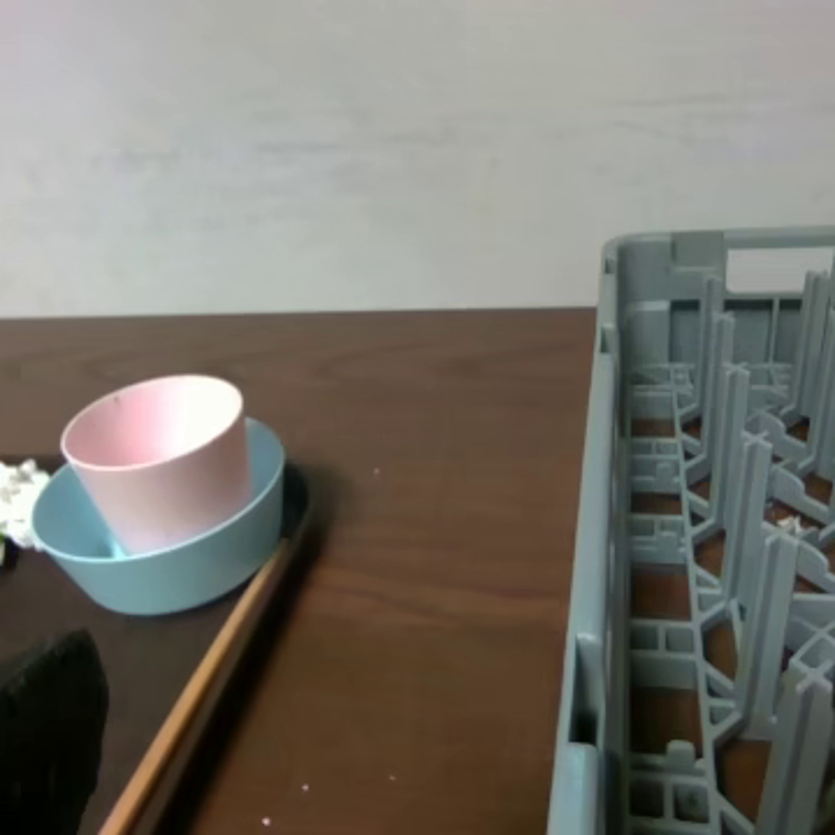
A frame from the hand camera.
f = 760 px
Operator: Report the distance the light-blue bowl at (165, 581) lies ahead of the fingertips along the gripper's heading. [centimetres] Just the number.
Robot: 19.0
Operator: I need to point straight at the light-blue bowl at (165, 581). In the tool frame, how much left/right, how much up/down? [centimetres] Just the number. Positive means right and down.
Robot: (-12.7, 12.7)
